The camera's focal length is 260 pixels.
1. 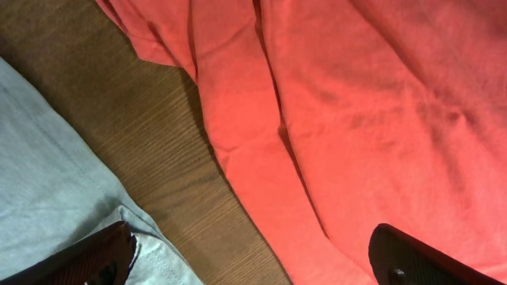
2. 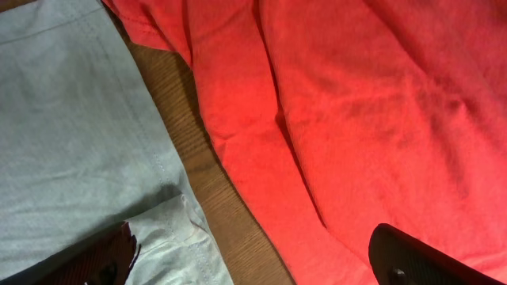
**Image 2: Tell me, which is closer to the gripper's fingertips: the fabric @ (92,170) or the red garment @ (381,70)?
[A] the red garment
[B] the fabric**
[B] the fabric

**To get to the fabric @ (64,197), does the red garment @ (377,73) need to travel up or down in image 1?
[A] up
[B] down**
[B] down

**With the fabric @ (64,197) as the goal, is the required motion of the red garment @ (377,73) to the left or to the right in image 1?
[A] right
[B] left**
[B] left

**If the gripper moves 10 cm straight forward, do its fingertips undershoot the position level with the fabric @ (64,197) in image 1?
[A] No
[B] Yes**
[A] No

